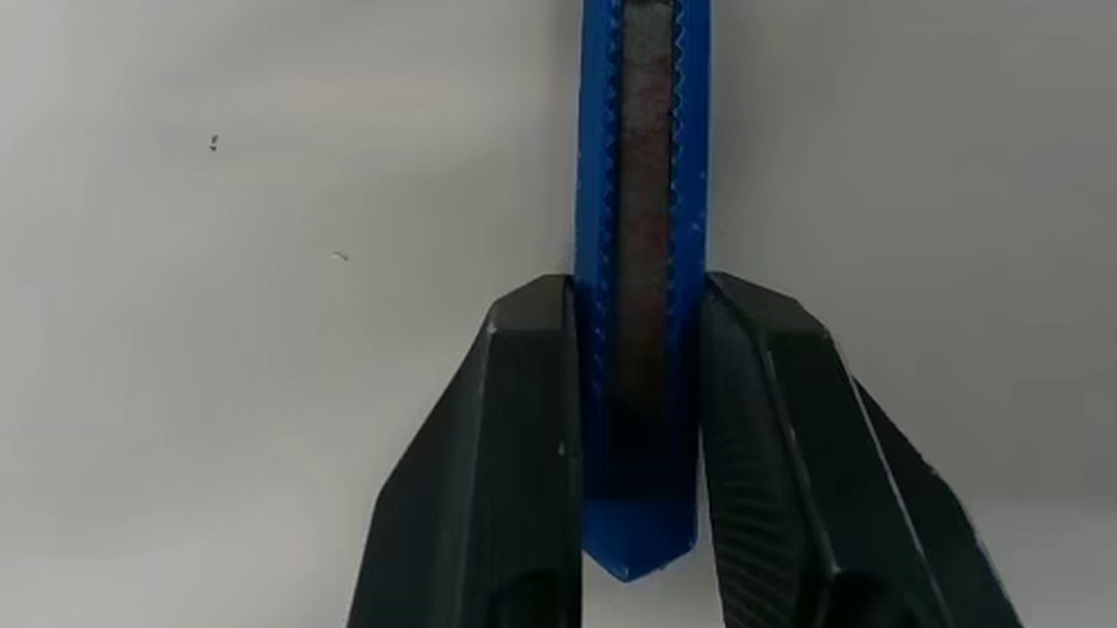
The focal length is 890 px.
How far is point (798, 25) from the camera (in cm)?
10.0
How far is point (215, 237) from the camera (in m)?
0.11
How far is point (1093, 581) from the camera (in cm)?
9.6
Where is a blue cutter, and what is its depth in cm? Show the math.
Pixel: (645, 154)
Endpoints: (579, 137), (707, 144)
Span in the image = √((707 − 579)² + (144 − 137)²) = 128 px
True span ≈ 1.4 cm
Depth = focal length × true span / span in the image = 890 × 1.4 / 128 = 9.7 cm
